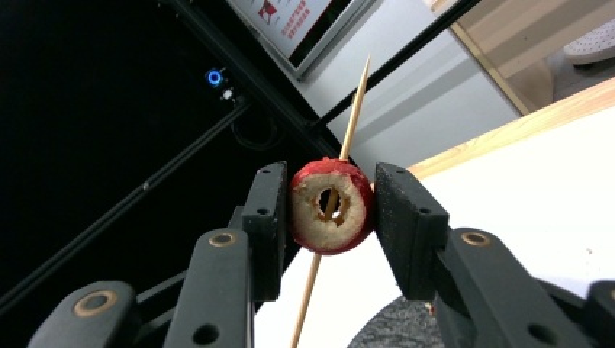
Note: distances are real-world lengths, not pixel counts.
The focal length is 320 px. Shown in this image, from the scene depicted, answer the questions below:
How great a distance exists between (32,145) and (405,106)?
153.5cm

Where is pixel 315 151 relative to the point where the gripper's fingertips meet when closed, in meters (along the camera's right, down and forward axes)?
(0.036, -0.117, 1.485)

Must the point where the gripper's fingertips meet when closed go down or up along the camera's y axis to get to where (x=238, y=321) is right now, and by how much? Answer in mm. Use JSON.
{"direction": "down", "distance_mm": 16}

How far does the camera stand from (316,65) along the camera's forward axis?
164.2 cm

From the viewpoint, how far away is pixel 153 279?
1178mm

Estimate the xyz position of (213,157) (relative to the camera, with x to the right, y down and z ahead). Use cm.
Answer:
(-41.9, -7.3, 142.4)

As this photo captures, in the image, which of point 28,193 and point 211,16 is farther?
point 211,16

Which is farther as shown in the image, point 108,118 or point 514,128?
point 108,118

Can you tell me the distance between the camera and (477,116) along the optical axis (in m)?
1.419

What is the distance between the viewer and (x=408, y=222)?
0.078 meters

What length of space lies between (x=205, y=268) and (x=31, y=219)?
1.311m

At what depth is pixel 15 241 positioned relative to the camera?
988mm

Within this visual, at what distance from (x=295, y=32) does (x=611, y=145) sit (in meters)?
1.524

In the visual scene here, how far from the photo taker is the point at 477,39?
4.172 feet

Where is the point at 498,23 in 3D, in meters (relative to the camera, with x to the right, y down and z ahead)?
(0.744, -0.581, 1.213)

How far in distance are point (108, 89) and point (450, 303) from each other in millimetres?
1492

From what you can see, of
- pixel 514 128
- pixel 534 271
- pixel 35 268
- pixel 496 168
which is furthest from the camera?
pixel 35 268

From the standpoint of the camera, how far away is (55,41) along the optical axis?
1.188 meters

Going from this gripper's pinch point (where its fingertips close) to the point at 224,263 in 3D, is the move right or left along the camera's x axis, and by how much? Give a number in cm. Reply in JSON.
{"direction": "left", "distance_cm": 2.5}

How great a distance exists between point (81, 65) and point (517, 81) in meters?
1.792

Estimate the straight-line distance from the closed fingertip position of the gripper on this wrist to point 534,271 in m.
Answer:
0.192

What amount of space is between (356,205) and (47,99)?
143.0cm

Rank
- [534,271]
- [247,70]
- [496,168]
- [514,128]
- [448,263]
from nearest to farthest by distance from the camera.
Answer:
[448,263]
[534,271]
[496,168]
[514,128]
[247,70]

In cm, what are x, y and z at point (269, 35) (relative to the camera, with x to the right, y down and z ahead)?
(-19.8, -72.8, 165.6)

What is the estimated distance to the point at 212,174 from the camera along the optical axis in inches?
55.20

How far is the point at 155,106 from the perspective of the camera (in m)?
1.344

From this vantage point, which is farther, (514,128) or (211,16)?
(211,16)
